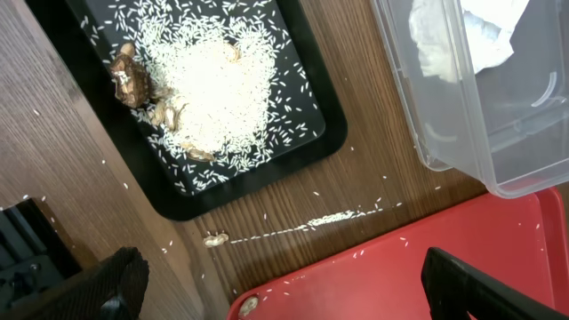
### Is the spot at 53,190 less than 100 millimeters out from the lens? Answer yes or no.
No

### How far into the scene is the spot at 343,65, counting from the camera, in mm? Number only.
283

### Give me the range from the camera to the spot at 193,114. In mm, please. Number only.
274

